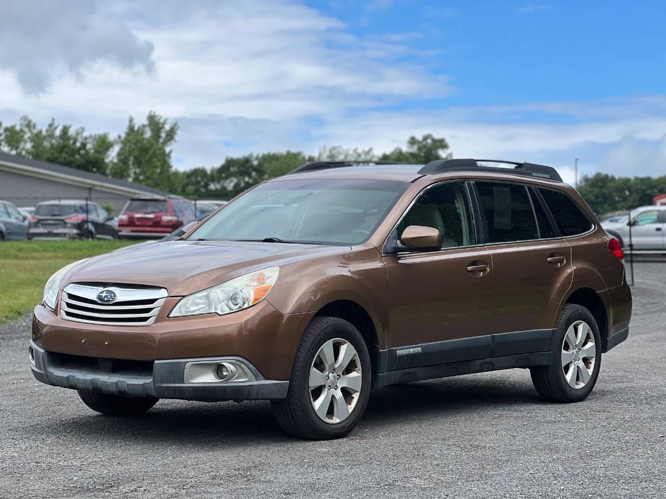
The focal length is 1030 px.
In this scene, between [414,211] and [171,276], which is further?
[414,211]

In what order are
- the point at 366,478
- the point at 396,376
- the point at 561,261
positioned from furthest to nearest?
the point at 561,261 > the point at 396,376 > the point at 366,478

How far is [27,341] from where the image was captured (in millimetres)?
12531

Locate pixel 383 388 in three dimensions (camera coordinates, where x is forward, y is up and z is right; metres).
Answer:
(9.01, -1.22, 0.44)

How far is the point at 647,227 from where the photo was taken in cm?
3253

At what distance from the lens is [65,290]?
6.34m

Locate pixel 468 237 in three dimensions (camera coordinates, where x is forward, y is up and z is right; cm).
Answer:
(745, 8, 98)

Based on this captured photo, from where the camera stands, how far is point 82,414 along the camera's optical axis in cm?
730

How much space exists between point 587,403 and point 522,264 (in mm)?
1281

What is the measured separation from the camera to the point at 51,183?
184 feet

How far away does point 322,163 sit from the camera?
8.69 metres

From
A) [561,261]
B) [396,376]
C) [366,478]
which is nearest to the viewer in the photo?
[366,478]

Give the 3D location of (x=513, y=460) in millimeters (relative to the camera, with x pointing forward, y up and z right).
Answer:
(5715, -1178, 1007)

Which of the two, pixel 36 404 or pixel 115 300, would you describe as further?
pixel 36 404

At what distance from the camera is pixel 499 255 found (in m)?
7.56

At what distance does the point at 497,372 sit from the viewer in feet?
33.1

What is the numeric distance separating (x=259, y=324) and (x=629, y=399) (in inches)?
143

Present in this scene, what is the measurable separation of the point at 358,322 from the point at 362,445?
2.80 feet

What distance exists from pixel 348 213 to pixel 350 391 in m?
1.32

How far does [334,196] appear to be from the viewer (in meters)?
7.29

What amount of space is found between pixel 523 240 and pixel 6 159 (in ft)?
166

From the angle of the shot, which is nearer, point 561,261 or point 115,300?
point 115,300

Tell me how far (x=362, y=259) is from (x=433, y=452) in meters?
1.34
